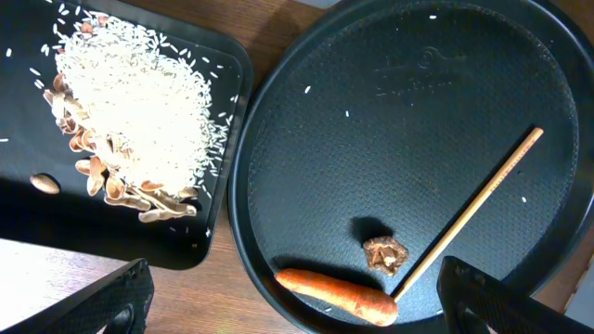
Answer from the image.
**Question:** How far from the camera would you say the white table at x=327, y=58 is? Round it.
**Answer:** no white table in view

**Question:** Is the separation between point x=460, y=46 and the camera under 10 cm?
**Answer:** no

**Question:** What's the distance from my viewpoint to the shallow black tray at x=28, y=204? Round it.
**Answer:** 26 cm

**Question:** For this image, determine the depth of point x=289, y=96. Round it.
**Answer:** 26 cm

